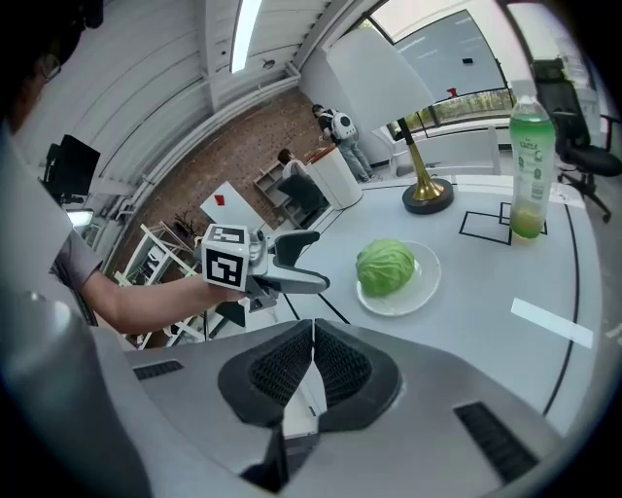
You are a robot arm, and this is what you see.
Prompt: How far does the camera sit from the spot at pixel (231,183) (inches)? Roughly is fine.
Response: 91 in from the camera.

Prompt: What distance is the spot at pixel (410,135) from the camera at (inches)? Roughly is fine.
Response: It's 9 in away.

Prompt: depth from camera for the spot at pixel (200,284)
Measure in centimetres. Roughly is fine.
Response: 20 cm.

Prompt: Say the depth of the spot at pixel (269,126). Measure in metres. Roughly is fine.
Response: 2.33 m from the camera.

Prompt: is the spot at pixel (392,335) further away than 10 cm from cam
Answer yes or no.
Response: Yes

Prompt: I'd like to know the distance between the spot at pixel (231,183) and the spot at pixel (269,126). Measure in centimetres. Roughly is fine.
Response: The distance is about 135 cm.

